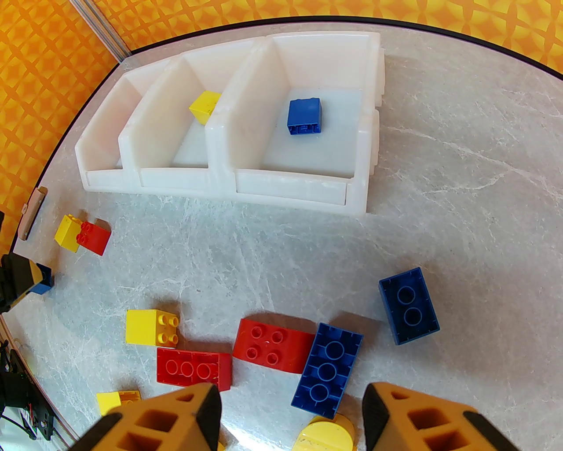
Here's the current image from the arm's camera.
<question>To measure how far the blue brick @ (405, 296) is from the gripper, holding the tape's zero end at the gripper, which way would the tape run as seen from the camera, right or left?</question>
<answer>right</answer>
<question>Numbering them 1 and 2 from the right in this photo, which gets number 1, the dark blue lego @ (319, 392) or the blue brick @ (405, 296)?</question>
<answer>the blue brick</answer>
